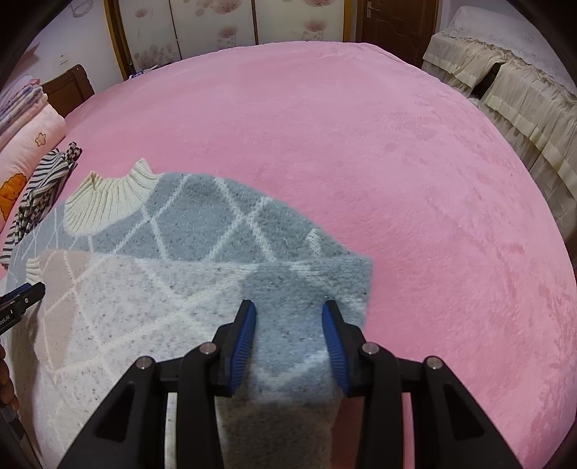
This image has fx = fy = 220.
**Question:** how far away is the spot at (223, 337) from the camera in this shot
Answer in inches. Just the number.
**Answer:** 3.4

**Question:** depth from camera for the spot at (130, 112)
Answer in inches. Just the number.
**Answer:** 14.4

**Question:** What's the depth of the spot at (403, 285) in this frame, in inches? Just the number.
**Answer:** 4.8

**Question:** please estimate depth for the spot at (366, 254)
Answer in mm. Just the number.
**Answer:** 133

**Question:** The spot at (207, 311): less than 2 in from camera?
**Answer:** no

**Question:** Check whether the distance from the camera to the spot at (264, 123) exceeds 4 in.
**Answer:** yes

